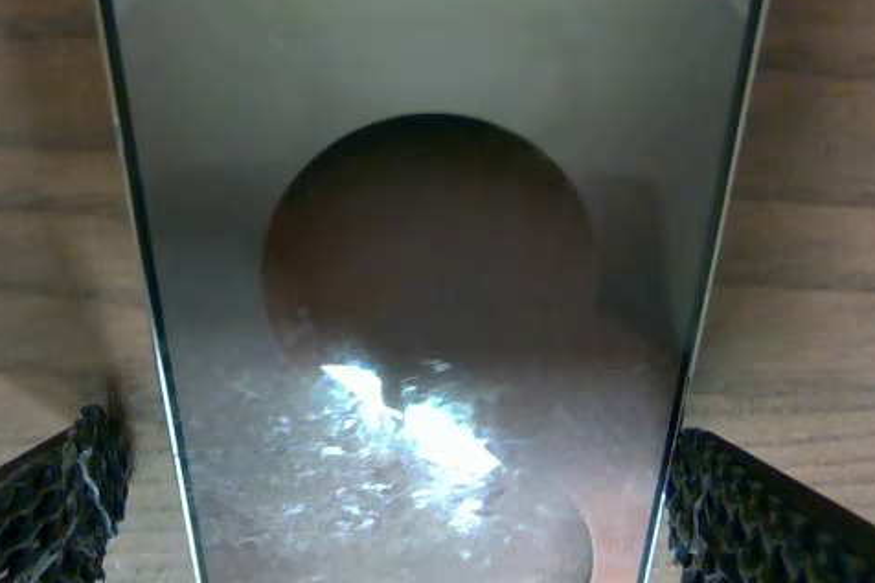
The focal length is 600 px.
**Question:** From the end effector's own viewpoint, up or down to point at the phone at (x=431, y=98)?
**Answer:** up

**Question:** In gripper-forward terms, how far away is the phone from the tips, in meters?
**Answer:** 0.007 meters

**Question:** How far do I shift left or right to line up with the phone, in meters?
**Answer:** right by 0.004 meters

